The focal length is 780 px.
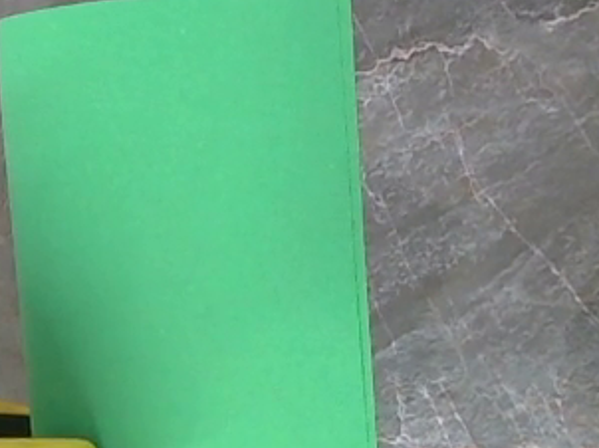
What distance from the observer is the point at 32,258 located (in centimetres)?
19.3

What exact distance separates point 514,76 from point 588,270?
3.3 cm

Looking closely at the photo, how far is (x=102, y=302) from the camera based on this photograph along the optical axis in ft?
0.60

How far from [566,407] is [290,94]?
0.08 meters

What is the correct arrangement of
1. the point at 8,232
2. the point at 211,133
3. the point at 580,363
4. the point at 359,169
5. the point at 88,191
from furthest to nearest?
the point at 8,232 > the point at 88,191 > the point at 211,133 > the point at 359,169 > the point at 580,363

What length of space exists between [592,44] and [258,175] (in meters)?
0.07

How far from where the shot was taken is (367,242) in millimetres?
142

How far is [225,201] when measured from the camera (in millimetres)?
162

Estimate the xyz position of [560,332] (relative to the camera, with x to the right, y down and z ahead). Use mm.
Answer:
(41, 17, 119)

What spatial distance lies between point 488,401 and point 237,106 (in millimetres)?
76

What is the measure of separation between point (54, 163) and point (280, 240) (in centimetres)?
6.5

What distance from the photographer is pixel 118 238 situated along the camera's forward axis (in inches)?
7.02

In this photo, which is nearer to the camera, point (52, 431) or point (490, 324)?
point (490, 324)

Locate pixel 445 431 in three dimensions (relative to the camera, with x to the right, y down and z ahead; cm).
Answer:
(2.6, 3.7, 13.5)

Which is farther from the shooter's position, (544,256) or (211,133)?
(211,133)

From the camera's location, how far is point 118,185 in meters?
0.18

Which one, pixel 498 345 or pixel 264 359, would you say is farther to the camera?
pixel 264 359

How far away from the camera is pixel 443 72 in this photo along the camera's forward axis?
129 mm

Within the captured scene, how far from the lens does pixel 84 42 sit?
0.18m

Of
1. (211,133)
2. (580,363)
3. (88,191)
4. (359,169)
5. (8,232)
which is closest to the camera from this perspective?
(580,363)

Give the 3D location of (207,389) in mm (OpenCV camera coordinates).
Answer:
(-19, 35, 167)

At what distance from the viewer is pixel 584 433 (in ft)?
0.39

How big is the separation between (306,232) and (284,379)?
1.18 inches
